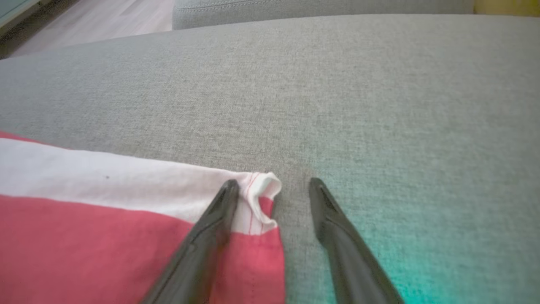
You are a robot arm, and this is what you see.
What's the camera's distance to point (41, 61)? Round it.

0.28 m

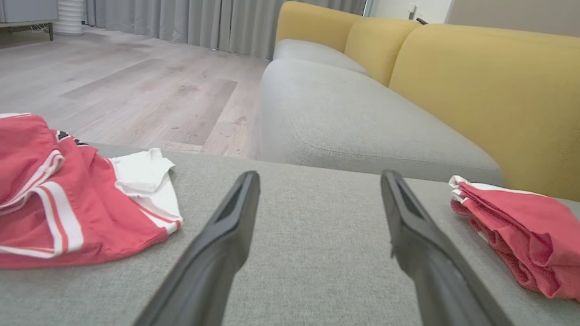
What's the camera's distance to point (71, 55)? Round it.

2.17 m

